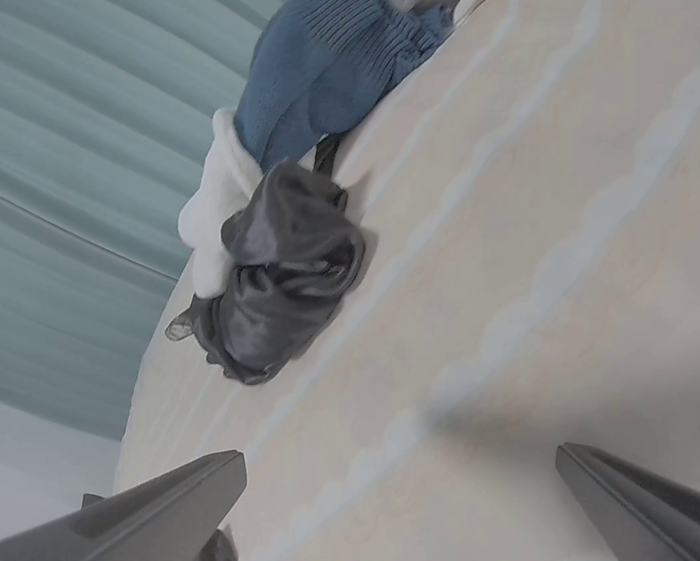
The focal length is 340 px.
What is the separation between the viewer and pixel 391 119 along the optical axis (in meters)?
0.27

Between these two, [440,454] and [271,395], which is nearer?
[440,454]

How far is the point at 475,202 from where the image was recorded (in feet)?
0.49

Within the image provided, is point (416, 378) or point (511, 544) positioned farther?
point (416, 378)

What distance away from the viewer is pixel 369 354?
0.558 ft

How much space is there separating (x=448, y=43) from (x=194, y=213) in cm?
26.4

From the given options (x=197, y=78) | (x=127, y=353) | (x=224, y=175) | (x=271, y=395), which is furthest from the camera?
(x=127, y=353)

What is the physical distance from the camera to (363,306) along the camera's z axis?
0.627 feet

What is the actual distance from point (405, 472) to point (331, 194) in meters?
0.19

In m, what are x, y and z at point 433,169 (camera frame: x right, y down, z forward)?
(0.047, -0.064, 0.188)

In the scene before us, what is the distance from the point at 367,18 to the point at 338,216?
17.6cm

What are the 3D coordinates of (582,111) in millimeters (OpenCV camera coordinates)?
(96, -72, 116)

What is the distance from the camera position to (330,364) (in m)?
0.19

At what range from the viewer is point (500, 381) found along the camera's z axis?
10.6 centimetres

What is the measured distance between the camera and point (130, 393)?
2032 mm

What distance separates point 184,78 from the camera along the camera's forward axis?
121.6 centimetres

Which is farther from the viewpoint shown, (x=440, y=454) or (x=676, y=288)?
(x=440, y=454)

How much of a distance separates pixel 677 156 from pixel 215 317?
322 mm

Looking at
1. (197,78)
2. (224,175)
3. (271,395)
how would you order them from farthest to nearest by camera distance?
(197,78), (224,175), (271,395)

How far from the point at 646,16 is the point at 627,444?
0.18m

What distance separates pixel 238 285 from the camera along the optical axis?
22.6 cm

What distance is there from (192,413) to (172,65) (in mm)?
1374

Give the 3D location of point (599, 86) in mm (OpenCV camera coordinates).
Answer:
(104, -84, 111)
